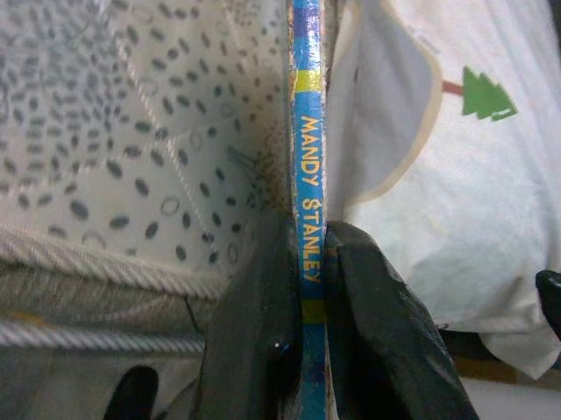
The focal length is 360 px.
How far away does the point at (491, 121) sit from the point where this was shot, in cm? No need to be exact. 26
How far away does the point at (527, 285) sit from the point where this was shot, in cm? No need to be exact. 28
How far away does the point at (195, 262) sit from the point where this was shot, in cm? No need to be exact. 17
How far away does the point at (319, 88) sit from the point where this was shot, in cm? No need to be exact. 8
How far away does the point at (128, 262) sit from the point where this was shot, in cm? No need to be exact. 14
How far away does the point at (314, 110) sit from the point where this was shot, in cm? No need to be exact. 8
